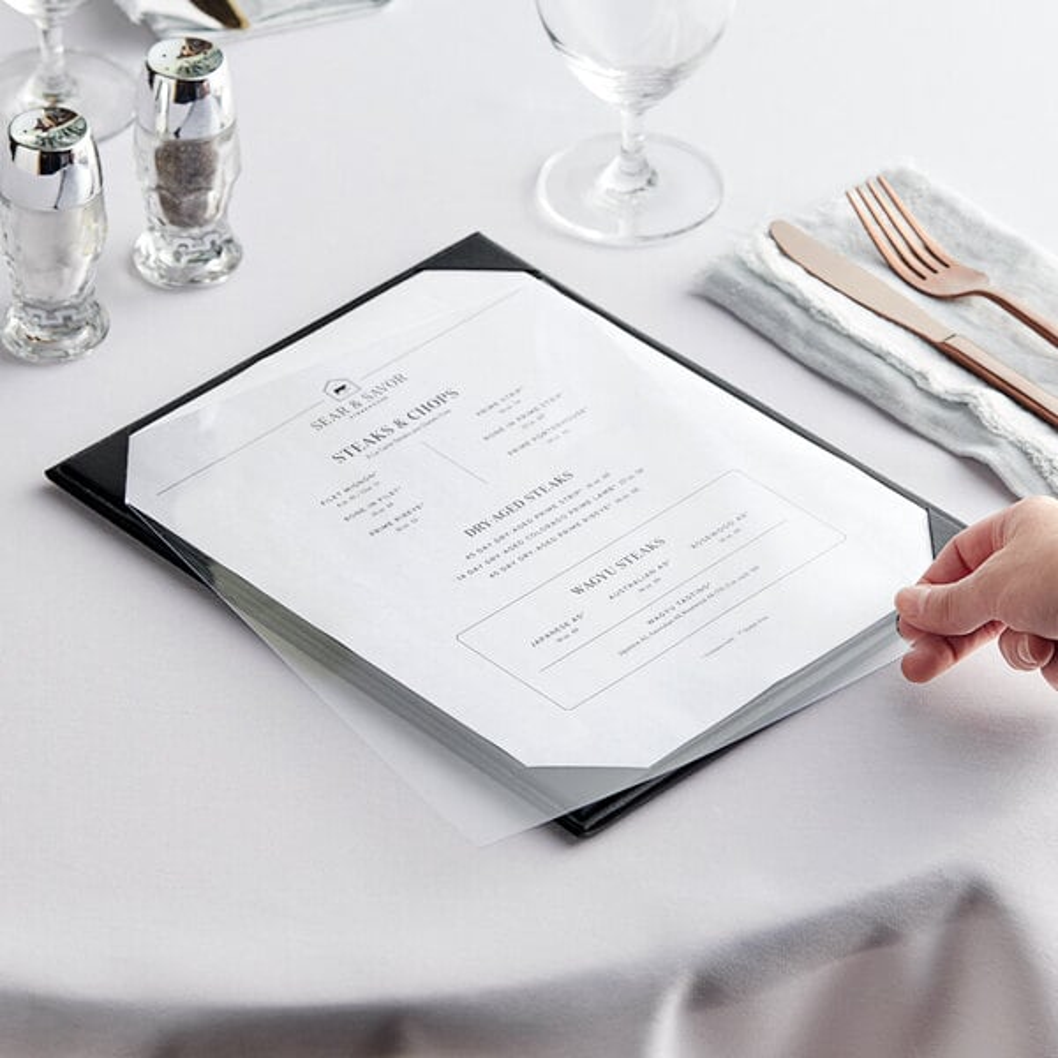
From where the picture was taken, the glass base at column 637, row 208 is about 121 cm away.
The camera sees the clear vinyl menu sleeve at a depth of 105 cm.
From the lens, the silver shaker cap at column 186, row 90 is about 111 cm away.
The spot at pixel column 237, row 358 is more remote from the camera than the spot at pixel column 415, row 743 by 15 cm.
